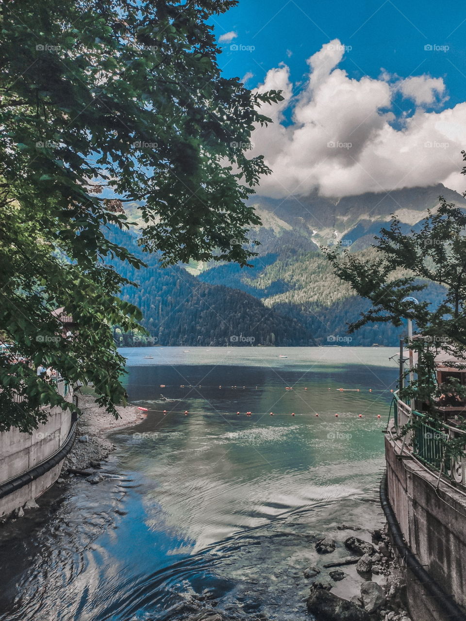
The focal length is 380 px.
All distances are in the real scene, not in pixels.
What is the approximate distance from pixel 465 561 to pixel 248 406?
46666mm

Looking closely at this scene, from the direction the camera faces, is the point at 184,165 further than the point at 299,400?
No

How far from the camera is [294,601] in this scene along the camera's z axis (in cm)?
1193

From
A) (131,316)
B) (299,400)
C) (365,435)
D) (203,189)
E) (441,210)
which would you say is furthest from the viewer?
(299,400)

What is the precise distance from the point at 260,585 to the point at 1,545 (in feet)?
32.0

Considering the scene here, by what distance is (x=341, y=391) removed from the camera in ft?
227

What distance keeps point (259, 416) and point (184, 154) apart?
1651 inches

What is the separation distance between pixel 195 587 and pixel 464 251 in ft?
44.3

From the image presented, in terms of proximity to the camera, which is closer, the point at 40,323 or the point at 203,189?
the point at 40,323

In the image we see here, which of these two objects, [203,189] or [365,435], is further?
[365,435]

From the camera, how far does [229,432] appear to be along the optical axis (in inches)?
1506

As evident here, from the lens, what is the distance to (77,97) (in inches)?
291

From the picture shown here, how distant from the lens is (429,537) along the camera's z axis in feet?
32.7

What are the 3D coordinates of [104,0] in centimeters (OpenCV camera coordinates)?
(-343, -824, 1003)

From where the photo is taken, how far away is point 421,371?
9.68m

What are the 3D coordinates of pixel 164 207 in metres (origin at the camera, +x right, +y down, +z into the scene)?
(-1.62, -2.45, 8.97)

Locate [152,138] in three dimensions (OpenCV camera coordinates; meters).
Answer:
(-1.81, -3.86, 8.45)

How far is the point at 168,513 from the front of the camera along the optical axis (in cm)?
1919

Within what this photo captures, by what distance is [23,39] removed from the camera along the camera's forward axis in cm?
692

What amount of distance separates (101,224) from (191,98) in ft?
19.0

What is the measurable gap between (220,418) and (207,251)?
37.5 m

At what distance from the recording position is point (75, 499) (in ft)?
63.2

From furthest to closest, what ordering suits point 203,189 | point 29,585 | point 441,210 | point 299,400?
point 299,400 > point 29,585 > point 441,210 > point 203,189
